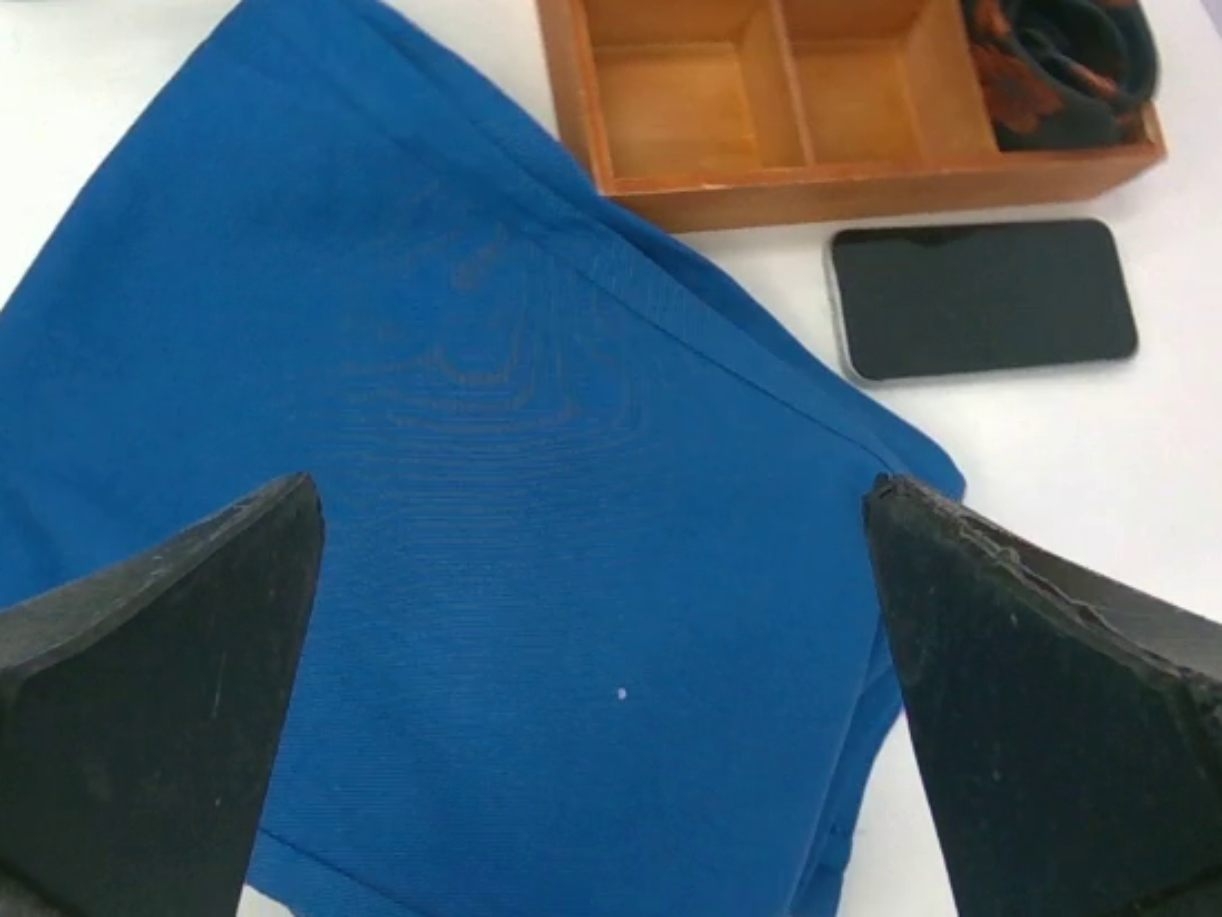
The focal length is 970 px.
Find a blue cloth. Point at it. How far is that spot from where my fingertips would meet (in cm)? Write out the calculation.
Where the fingertips would meet: at (592, 495), depth: about 15.0 cm
Blue cloth: at (341, 294), depth: about 34.3 cm
Ahead = object depth - fingertip depth = 34.3 - 15.0 = 19.3 cm
Right of the fingertips: about -9.2 cm
Down from the fingertips: about -4.9 cm
Distance = sqrt(ahead^2 + right^2 + down^2) = sqrt(19.3^2 + (-9.2)^2 + (-4.9)^2) = 21.9 cm
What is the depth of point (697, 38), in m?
0.427
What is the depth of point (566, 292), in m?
0.358
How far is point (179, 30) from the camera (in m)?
0.388
